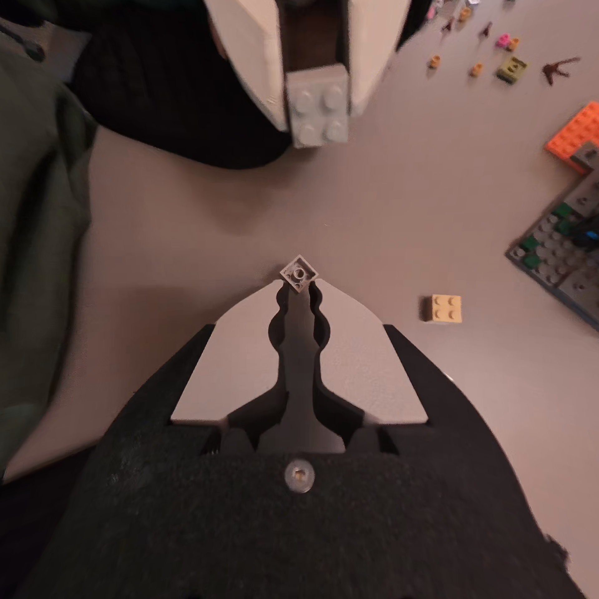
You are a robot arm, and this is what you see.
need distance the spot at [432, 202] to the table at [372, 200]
1.6 inches
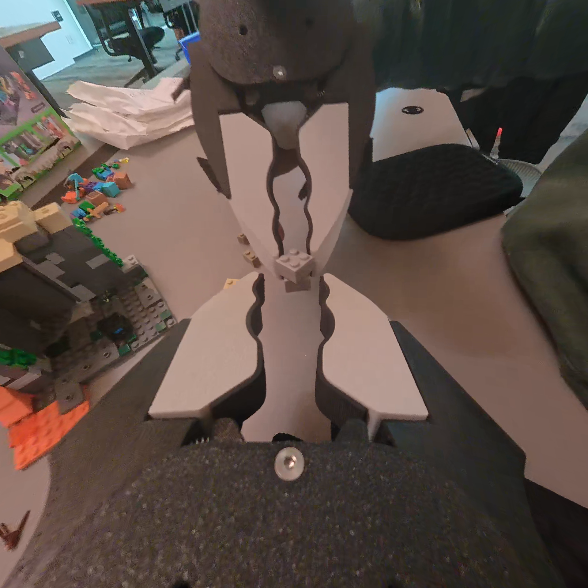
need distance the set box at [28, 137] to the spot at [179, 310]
17.5 inches
